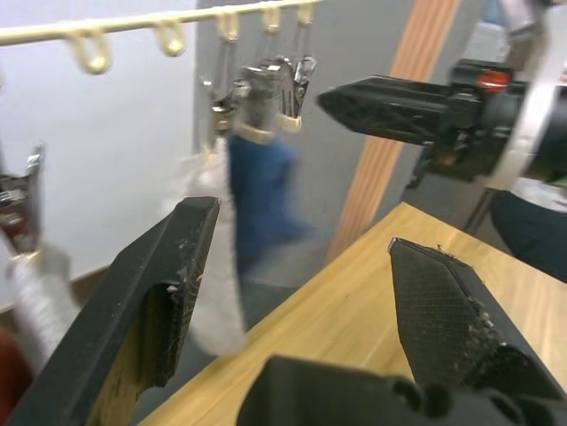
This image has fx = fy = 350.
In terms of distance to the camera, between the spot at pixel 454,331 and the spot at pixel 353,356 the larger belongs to the spot at pixel 353,356.
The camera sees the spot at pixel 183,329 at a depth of 7 centimetres.
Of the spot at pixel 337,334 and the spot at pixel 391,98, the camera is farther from the spot at pixel 337,334.
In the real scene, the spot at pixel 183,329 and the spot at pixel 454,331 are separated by 5 centimetres, point to point.
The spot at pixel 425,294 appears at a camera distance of 8 centimetres.
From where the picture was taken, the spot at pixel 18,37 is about 10 centimetres away.
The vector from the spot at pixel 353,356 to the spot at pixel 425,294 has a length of 28 centimetres.
